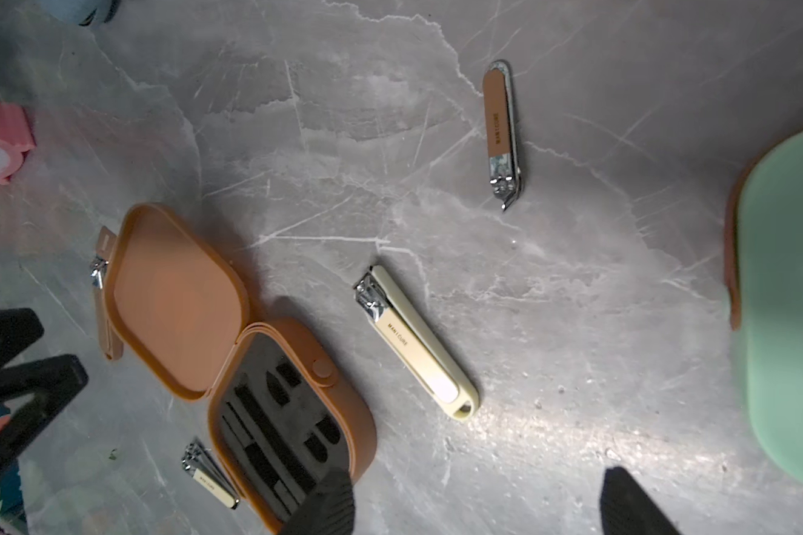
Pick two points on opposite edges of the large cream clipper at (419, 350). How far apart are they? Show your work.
True size ≈ 8.7 cm
Opposite edges: (362, 275), (469, 416)
Size in the image = √((469 - 362)² + (416 - 275)²) = 177 px
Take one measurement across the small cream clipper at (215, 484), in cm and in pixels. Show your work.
True size ≈ 5.7 cm
Opposite edges: (186, 447), (234, 509)
Size in the image = √((234 - 186)² + (509 - 447)²) = 78 px
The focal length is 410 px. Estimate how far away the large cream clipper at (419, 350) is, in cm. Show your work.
Distance = focal length · true size / size in the image = 410 · 8.7 / 177 = 20.2 cm
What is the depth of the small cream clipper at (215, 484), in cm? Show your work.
Distance = focal length · true size / size in the image = 410 · 5.7 / 78 = 30.0 cm
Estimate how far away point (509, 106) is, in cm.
18.0
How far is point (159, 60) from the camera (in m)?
0.282
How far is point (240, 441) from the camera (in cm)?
26.9
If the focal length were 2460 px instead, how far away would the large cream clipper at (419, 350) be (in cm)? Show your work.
Distance = focal length · true size / size in the image = 2460 · 8.7 / 177 = 120.9 cm
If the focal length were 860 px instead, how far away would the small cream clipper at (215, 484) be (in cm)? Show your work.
Distance = focal length · true size / size in the image = 860 · 5.7 / 78 = 62.8 cm
